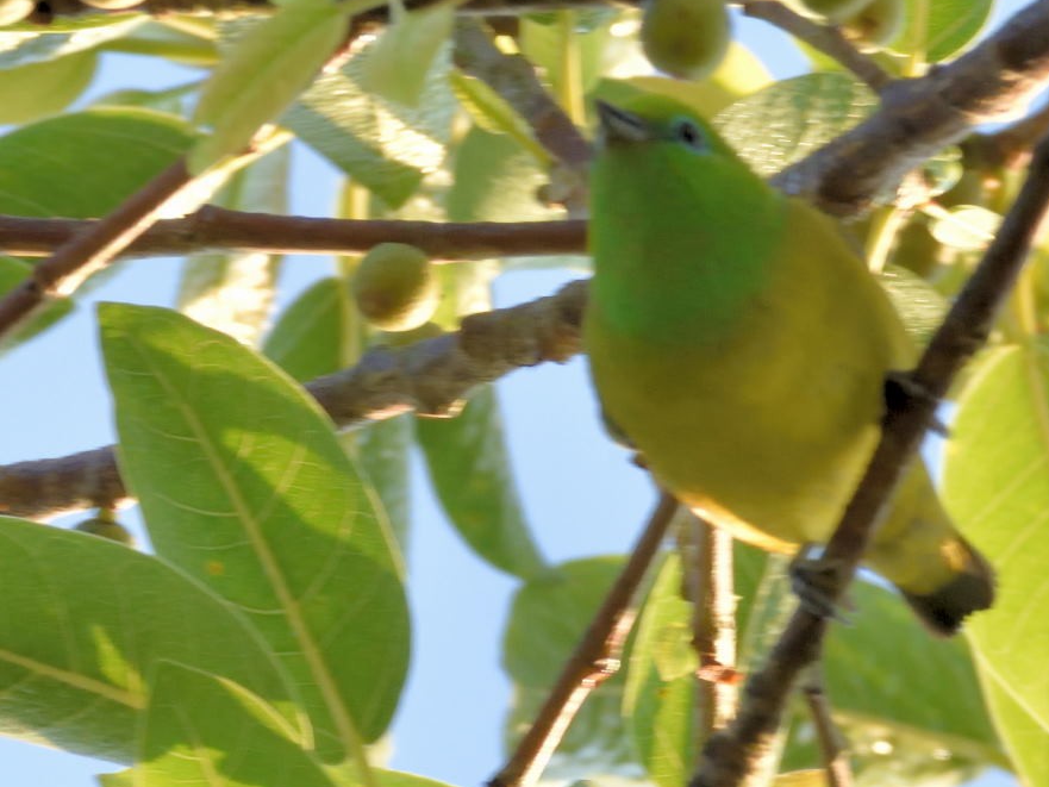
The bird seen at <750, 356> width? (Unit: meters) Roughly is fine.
approx. 0.05 m
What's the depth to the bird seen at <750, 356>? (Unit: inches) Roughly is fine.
approx. 16 in
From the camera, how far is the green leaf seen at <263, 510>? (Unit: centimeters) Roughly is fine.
approx. 39 cm
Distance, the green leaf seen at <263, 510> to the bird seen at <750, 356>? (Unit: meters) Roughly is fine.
approx. 0.08 m
